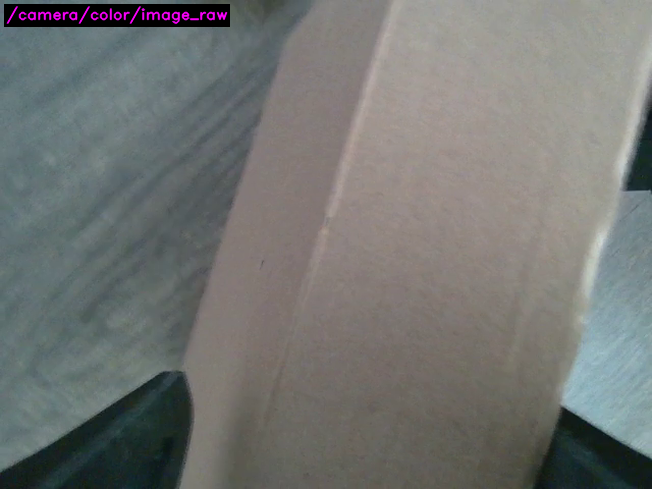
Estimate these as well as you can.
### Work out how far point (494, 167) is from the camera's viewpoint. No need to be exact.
around 8 cm

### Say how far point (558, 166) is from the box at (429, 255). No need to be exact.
around 3 cm

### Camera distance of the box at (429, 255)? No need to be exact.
around 7 cm

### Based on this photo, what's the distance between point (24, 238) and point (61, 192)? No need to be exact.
around 3 cm

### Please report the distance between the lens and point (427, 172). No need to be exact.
around 7 cm

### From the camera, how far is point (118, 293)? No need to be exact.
around 21 cm

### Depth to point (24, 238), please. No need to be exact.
around 21 cm

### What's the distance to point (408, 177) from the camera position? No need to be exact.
around 7 cm

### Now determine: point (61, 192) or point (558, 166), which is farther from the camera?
point (61, 192)

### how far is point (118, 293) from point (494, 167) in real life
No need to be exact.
around 20 cm

